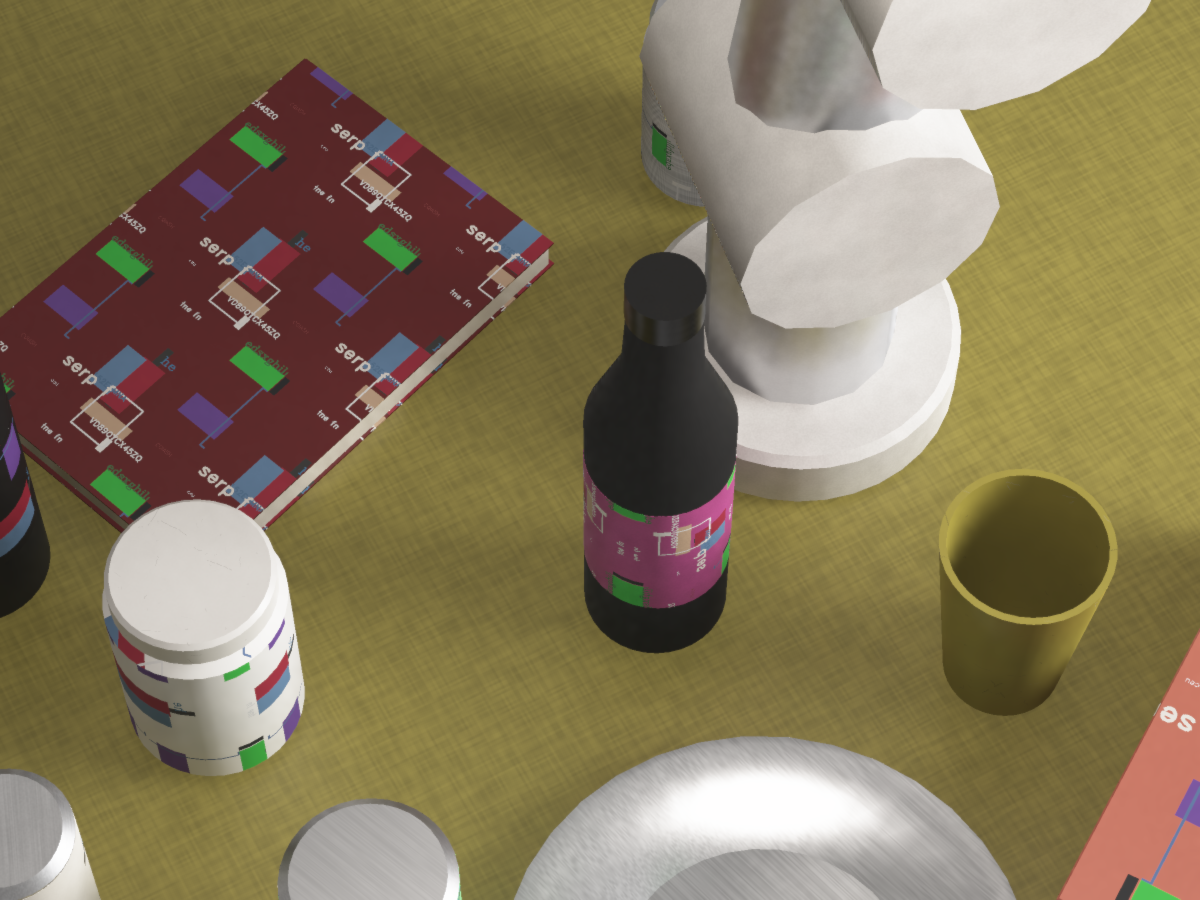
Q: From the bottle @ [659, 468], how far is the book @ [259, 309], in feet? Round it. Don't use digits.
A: One foot
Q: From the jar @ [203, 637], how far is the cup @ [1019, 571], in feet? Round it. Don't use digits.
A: One foot
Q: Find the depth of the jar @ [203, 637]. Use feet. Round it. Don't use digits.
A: Four feet
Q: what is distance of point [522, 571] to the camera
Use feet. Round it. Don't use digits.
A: Five feet
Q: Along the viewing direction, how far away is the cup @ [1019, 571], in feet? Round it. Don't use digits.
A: Five feet
